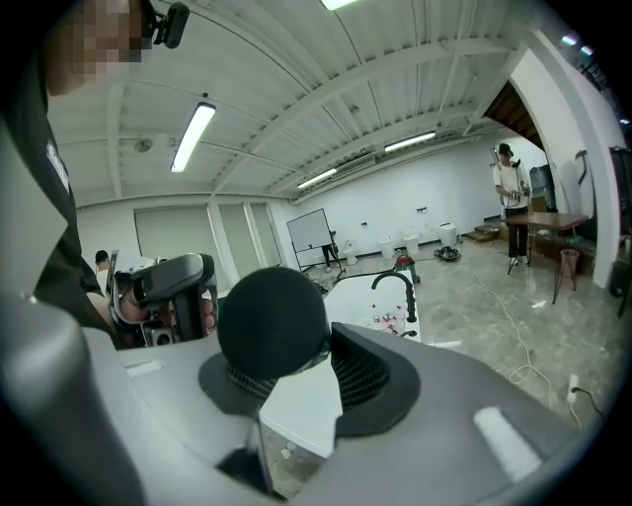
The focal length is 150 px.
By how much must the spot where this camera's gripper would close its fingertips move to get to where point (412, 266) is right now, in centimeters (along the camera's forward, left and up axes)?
(203.5, -159.4, -21.9)

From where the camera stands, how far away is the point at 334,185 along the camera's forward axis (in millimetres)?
4649

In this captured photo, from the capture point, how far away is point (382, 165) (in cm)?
384.2

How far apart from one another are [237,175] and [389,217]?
175.43 inches

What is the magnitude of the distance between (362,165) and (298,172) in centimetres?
180.9

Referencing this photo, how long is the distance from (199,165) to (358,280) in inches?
127.69

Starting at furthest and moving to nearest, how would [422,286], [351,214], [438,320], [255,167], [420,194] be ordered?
[351,214]
[420,194]
[255,167]
[422,286]
[438,320]

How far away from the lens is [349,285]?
169.5 cm

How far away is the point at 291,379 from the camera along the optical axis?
71.4 cm

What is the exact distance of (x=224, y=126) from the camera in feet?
5.107

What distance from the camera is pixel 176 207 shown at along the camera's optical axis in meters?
2.506

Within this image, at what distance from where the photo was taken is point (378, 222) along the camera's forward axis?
4627 millimetres

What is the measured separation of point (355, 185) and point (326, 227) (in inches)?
83.97

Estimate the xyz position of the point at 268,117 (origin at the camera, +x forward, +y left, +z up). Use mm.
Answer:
(1699, 655, 1917)

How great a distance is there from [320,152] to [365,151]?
1363 millimetres

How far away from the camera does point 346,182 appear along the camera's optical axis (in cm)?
484.3

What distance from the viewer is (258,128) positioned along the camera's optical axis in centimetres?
187.8

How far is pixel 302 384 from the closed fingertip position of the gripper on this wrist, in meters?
0.922

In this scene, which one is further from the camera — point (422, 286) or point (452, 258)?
point (452, 258)

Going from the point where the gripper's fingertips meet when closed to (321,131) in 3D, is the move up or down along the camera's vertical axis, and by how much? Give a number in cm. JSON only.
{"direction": "up", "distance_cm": 227.7}

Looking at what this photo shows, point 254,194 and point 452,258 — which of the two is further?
point 254,194

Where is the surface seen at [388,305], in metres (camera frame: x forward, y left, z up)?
(1.378, -0.765, -0.575)

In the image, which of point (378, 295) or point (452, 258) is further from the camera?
point (452, 258)

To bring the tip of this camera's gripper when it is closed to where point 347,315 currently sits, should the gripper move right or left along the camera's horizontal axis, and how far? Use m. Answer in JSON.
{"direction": "right", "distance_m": 0.365}

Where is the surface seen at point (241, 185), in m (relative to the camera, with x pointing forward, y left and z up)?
(3.631, 1.938, 1.729)

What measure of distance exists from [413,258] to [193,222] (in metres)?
5.318

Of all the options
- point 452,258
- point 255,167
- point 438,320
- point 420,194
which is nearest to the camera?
point 438,320
